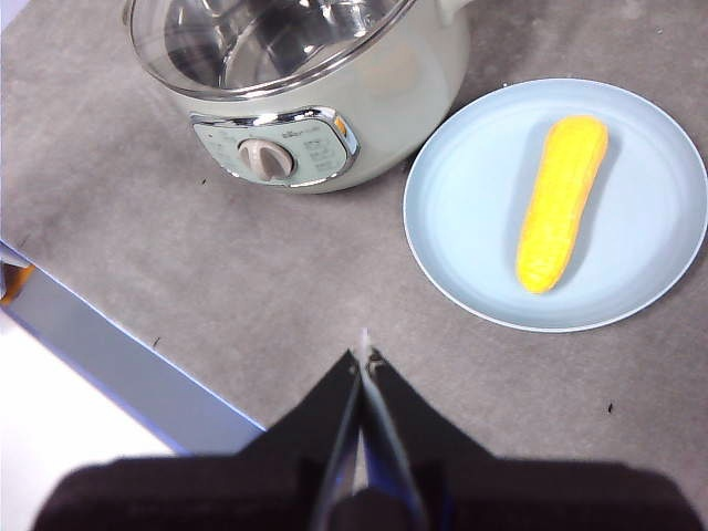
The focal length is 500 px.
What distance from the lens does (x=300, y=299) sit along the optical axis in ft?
1.318

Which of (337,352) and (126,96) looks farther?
(126,96)

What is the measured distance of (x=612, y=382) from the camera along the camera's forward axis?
1.029 feet

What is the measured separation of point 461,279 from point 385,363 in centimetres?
25.0

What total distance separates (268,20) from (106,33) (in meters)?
0.300

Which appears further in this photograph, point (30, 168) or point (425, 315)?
point (30, 168)

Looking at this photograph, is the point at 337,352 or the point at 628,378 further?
the point at 337,352

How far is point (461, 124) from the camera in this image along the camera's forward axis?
400 mm

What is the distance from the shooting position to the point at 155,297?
0.444 m

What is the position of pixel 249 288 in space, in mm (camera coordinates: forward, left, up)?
(420, 96, -21)

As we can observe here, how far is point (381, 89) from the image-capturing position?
13.08 inches

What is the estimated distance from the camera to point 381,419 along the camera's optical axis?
0.310 ft

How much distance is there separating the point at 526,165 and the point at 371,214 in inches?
5.01

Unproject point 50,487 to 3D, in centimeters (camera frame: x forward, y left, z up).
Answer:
(40.3, 25.2, -18.1)

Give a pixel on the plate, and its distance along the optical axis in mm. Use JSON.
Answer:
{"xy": [464, 221], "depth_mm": 381}

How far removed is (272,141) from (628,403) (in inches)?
11.15

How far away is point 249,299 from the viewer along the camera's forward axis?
16.35 inches

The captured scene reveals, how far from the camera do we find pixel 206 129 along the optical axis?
35.8 centimetres
